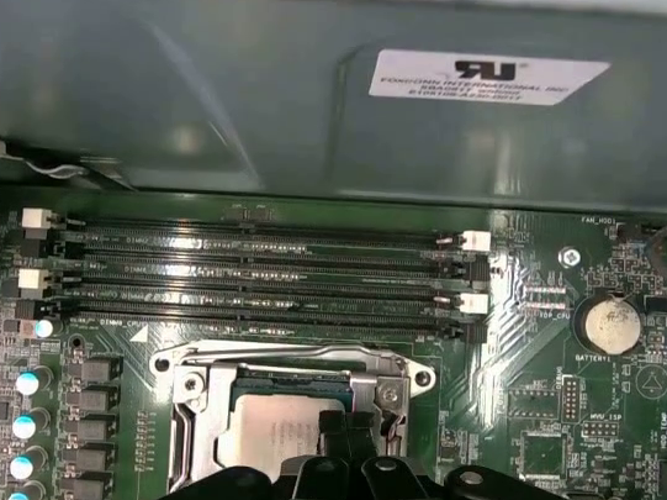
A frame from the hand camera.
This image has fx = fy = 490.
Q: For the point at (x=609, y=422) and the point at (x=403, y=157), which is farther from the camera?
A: point at (x=609, y=422)
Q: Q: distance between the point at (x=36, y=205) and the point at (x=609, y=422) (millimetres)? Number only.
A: 224
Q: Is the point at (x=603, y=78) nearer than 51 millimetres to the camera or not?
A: no
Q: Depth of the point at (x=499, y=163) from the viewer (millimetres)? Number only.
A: 121
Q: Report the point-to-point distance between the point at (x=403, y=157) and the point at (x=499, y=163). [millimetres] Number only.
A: 24
